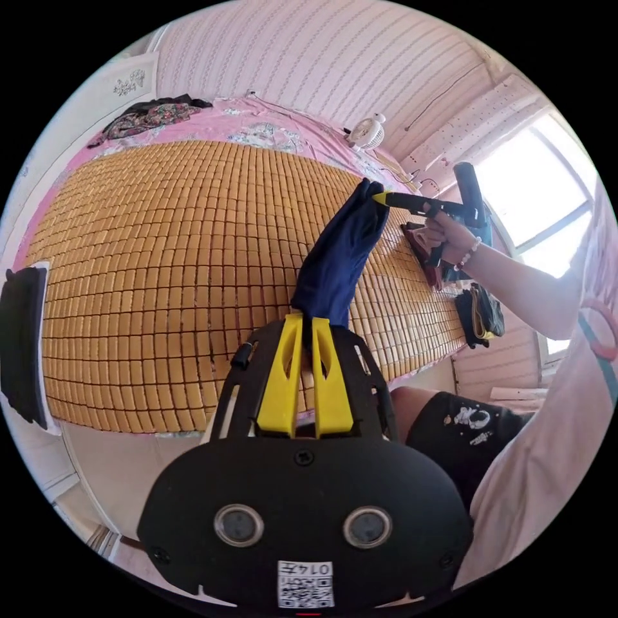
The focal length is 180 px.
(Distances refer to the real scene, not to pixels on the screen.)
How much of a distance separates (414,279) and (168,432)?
711 millimetres

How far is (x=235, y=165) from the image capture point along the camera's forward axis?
1.228 ft

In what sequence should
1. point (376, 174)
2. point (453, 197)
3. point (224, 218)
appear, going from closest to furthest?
point (224, 218) → point (376, 174) → point (453, 197)

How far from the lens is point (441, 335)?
1.706 feet

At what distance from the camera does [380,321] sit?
0.406 metres

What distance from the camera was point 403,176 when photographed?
931mm

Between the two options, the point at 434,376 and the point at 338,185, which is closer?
the point at 338,185

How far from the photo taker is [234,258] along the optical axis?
0.297 meters

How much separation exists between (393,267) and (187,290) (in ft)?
1.697

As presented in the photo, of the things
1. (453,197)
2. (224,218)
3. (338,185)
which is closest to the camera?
(224,218)

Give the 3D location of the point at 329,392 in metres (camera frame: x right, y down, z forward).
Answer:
(0.007, 0.032, 0.073)

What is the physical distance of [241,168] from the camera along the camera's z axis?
0.379 m

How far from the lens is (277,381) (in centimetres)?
7.7

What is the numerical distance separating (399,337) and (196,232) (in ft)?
1.646

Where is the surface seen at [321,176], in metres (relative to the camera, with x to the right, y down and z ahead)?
(0.031, -0.477, 0.514)

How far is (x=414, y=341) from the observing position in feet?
1.448

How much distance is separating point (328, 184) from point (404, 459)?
671 millimetres

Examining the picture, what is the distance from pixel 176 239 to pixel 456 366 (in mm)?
2135

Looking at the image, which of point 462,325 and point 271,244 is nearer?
point 271,244

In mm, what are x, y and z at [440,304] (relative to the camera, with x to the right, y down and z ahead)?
(475, -44, 577)

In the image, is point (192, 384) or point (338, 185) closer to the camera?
point (192, 384)

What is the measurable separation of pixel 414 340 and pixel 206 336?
1.563ft

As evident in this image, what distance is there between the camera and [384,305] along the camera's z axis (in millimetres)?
432
